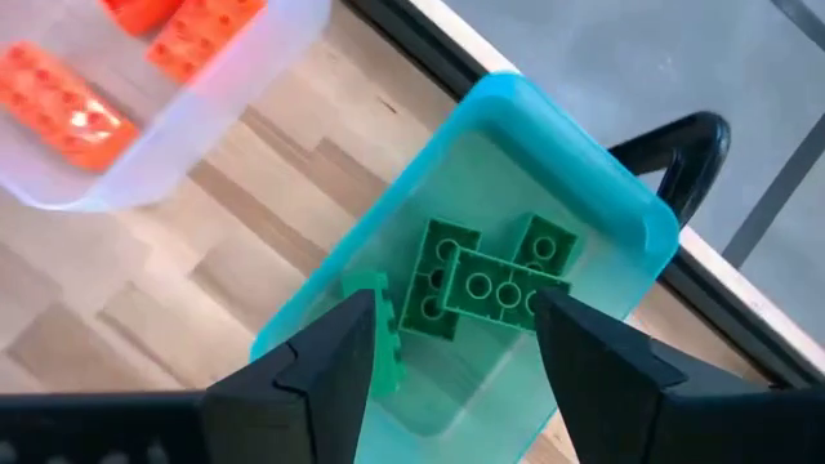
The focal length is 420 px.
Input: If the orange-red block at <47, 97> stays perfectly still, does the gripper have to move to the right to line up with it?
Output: No.
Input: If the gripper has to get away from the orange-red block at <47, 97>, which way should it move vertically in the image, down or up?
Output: Down.
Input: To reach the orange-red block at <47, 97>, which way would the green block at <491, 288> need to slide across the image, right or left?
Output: Left.
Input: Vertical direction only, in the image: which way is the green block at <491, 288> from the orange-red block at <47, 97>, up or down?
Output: Down.
